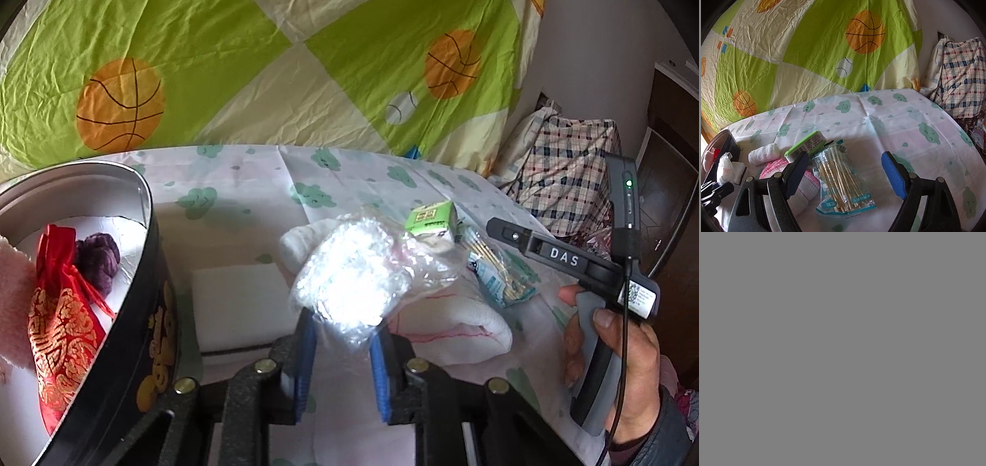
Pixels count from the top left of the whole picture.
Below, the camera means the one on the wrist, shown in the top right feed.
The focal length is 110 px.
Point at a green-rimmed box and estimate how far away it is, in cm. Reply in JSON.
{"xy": [806, 145], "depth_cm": 15.3}
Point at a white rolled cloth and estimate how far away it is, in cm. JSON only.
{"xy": [763, 154], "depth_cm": 16.7}
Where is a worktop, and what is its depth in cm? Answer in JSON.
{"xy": [879, 121], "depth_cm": 24.1}
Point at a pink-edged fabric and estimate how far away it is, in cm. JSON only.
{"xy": [806, 185], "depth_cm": 12.6}
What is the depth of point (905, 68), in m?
0.31
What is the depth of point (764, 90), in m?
0.32
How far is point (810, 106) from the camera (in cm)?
35.3
